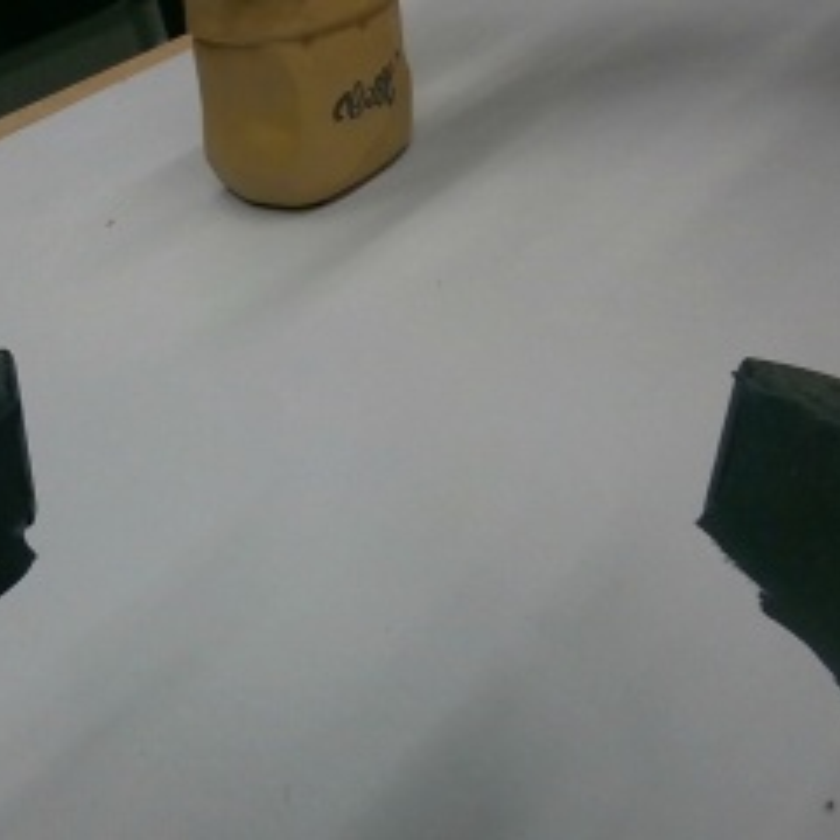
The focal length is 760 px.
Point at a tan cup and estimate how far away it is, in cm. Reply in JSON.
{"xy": [302, 61], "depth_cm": 25.1}
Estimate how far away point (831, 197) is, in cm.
23.6
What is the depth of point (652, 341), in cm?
20.2
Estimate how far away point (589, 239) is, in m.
0.242
